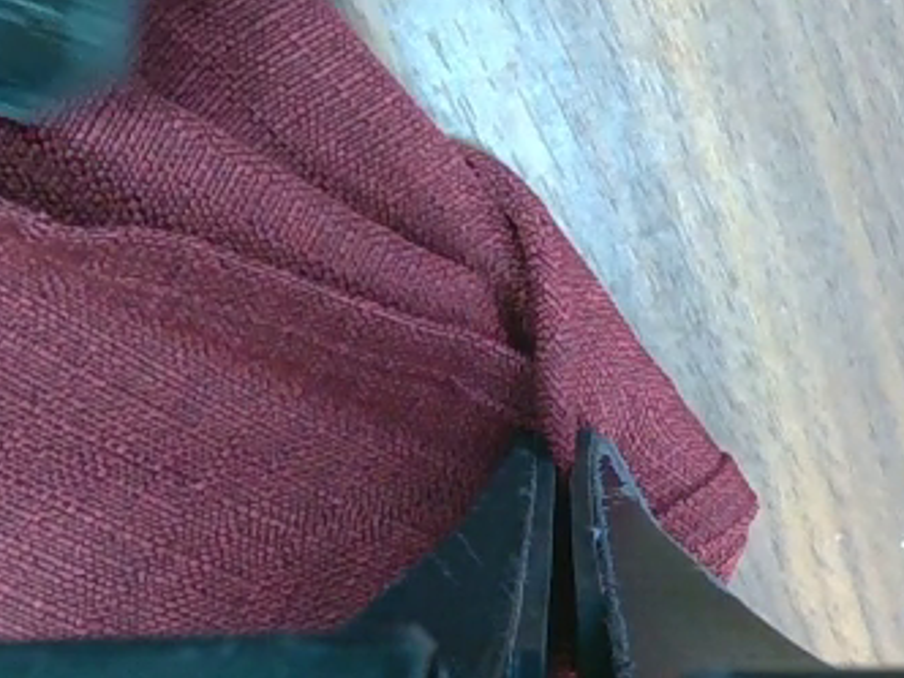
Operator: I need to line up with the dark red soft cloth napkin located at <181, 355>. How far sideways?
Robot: 4.5 centimetres to the left
